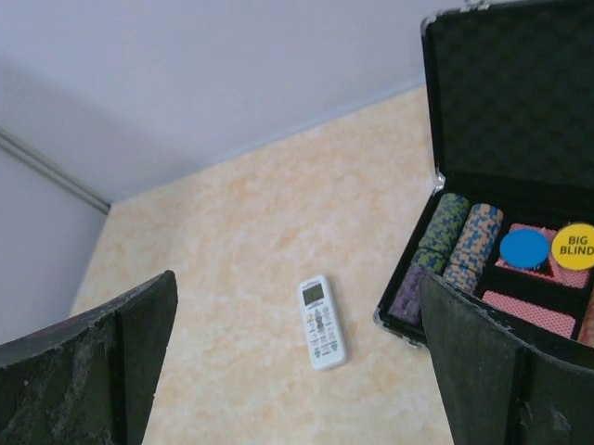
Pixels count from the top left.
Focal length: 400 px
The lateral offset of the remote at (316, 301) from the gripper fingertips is 0.018 metres to the right.
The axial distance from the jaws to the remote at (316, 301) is 0.205 metres.
